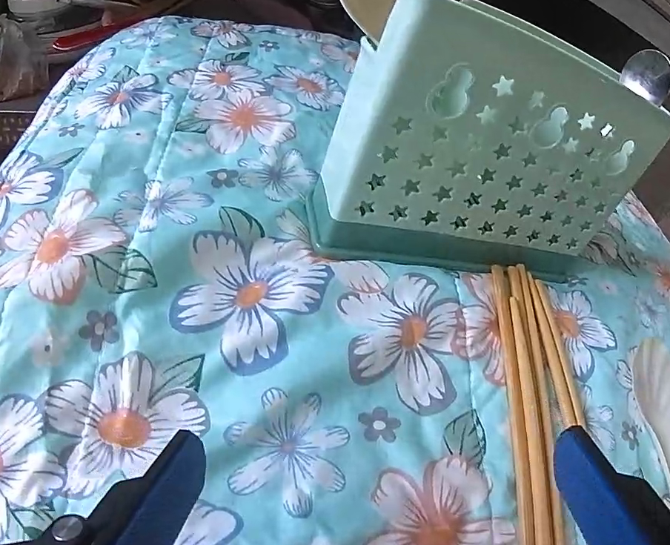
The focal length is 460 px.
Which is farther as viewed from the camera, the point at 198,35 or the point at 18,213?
the point at 198,35

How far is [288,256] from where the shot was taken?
0.229 metres

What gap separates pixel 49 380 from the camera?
0.500 feet

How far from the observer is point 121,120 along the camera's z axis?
254mm

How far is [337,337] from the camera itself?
0.674 ft

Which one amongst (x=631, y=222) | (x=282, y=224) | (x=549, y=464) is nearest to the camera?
(x=549, y=464)

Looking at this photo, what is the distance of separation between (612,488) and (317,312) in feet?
0.500

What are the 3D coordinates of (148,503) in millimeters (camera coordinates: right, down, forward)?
(-40, 47, 80)

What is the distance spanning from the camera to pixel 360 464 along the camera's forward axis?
0.171 metres

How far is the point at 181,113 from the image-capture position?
27.4 centimetres

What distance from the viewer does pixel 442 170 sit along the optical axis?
217mm

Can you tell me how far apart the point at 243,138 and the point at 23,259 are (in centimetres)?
15.4

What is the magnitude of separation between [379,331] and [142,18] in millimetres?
456

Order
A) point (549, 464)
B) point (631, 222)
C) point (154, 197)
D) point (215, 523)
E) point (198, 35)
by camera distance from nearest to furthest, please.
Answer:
1. point (215, 523)
2. point (549, 464)
3. point (154, 197)
4. point (198, 35)
5. point (631, 222)

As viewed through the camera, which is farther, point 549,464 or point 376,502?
point 549,464

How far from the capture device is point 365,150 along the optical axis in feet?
0.663

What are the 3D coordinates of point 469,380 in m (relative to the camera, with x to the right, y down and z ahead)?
(0.066, 0.053, 0.213)

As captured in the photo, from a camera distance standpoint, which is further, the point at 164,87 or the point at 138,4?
the point at 138,4

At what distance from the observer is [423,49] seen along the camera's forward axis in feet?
0.546

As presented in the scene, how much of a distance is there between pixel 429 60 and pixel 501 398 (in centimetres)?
16.2

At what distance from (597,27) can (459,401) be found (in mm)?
742

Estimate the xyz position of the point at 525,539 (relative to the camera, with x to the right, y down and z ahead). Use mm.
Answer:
(82, 116, 161)

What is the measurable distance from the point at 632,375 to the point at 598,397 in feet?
0.138
